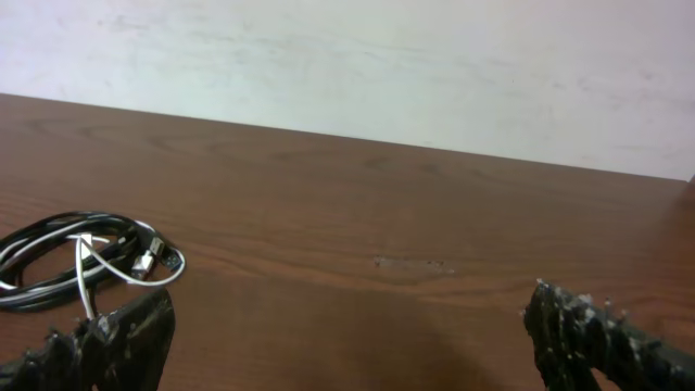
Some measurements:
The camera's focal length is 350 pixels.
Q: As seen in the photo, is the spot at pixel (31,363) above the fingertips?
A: No.
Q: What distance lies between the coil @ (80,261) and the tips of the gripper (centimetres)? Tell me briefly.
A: roughly 28.8 centimetres
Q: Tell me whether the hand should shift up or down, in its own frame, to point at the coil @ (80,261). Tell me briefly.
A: Go down.
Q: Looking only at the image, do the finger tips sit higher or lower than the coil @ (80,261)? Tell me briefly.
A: In the image, the finger tips appear lower than the coil @ (80,261).
